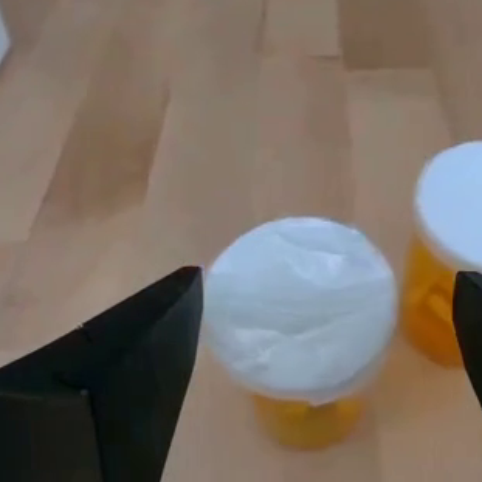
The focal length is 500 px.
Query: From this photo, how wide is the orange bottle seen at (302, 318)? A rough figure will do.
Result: 4 cm
